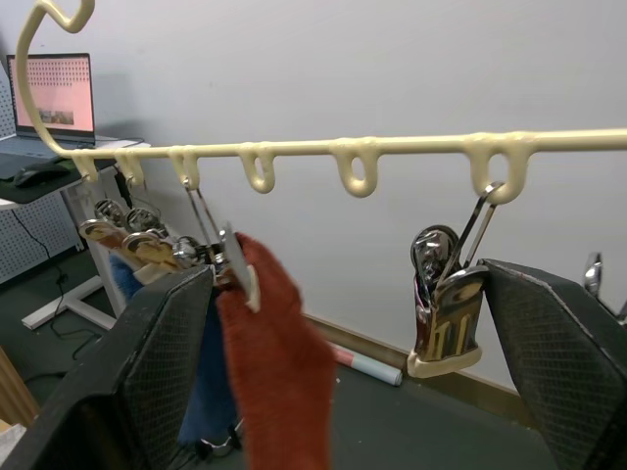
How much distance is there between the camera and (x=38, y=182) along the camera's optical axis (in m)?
0.92

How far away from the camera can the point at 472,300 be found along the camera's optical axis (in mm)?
106

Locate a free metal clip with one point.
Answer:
[446,317]

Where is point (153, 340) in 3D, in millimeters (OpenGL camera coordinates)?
(-28, -19, -68)

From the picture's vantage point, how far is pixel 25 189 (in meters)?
0.90

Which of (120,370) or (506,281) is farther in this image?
(506,281)

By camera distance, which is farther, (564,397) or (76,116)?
(76,116)

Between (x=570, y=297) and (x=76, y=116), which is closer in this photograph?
(x=570, y=297)

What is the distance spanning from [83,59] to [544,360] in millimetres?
1243

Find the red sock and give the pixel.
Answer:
(285, 372)

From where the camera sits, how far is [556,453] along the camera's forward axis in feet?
0.24

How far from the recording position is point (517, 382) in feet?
0.28

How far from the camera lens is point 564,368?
0.228ft

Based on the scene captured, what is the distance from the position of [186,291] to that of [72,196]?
3.458ft

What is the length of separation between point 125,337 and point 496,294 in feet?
0.28

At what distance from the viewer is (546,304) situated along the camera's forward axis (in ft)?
0.25

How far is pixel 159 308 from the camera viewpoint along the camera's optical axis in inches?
2.85

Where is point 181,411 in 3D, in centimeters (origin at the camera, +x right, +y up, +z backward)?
(-2.7, -3.6, -7.8)
